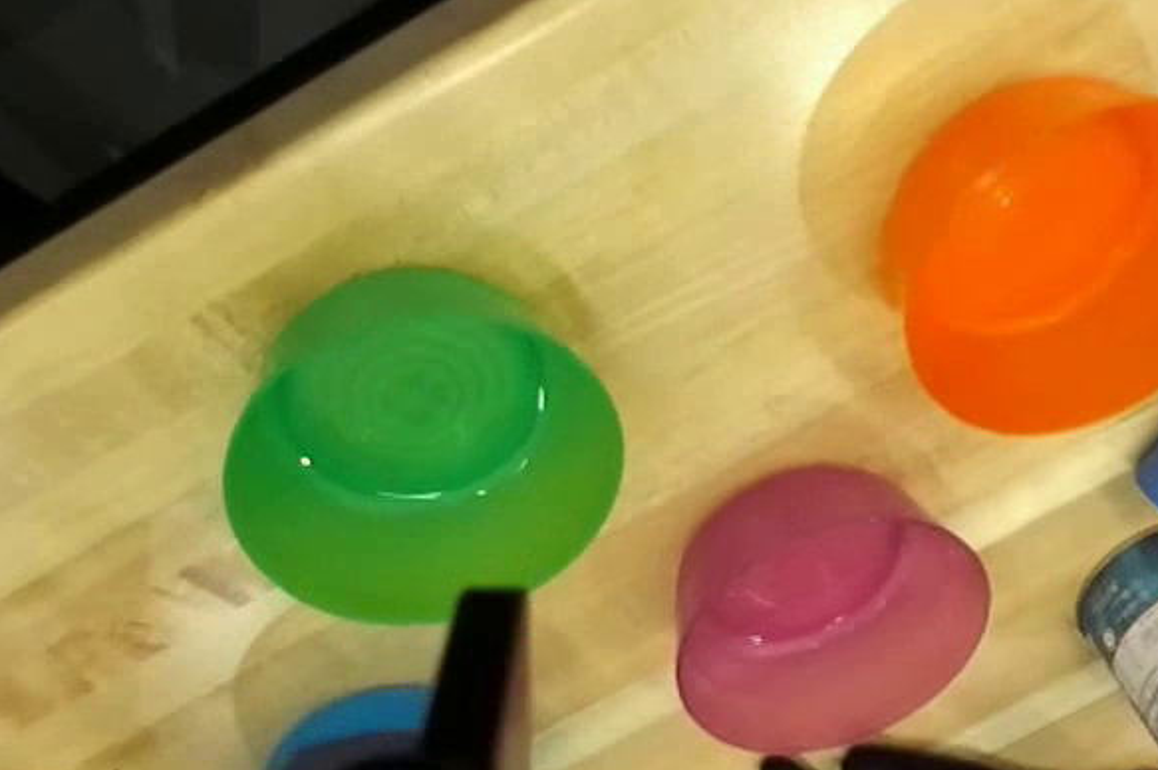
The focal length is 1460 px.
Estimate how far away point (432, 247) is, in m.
0.434
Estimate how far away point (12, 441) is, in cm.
44.0
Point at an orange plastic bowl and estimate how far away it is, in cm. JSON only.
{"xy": [1083, 205], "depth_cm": 47.9}
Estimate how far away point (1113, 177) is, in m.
0.475
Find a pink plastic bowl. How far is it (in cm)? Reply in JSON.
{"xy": [835, 586], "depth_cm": 52.9}
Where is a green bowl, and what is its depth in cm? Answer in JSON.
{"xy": [420, 473], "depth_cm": 48.2}
